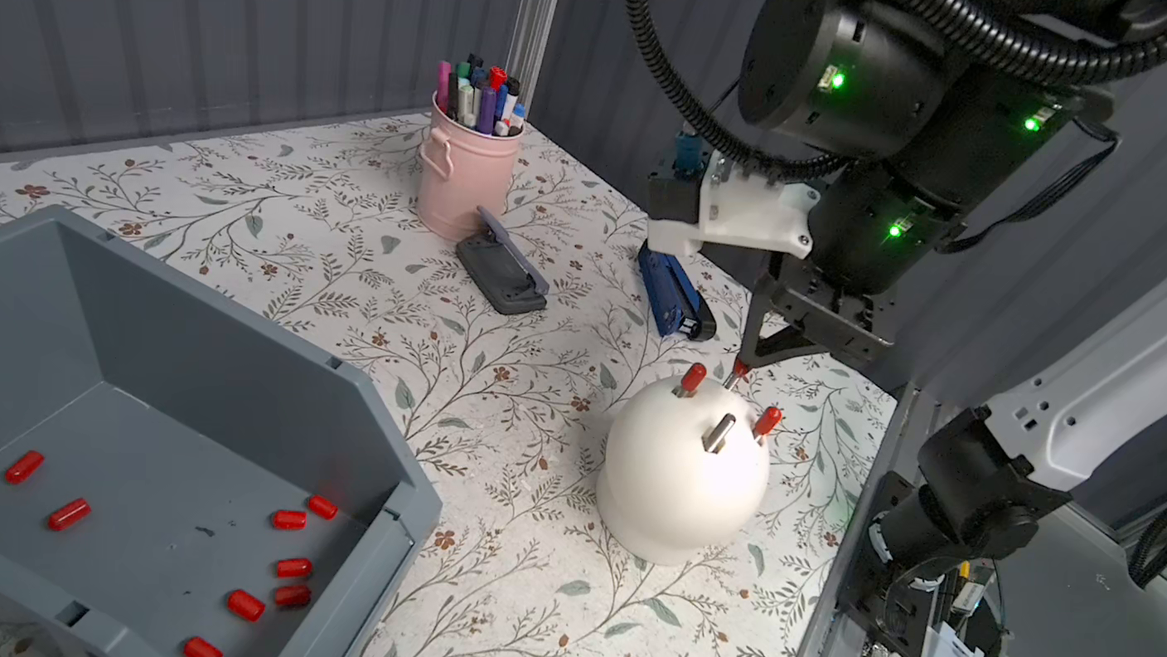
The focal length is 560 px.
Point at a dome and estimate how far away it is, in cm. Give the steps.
Position in the image: (678, 480)
Edges: (632, 552), (730, 392)
Size in pixels = √((730 - 632)² + (552 - 392)²) = 188 px
Real size ≈ 13.0 cm
Depth = focal length · real size / size in pixels = 560 · 13.0 / 188 = 38.7 cm
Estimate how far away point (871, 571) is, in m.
0.48
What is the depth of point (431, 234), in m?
0.60
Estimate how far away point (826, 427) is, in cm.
61.7
